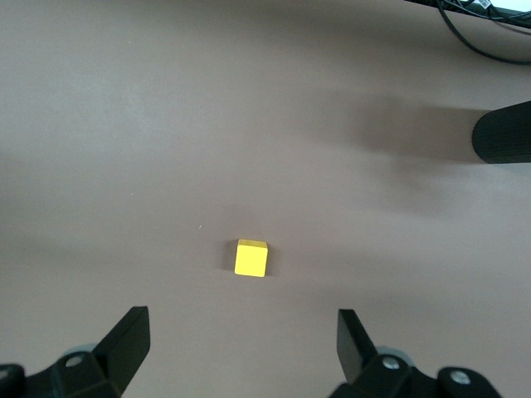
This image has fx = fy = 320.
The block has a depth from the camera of 526 mm.
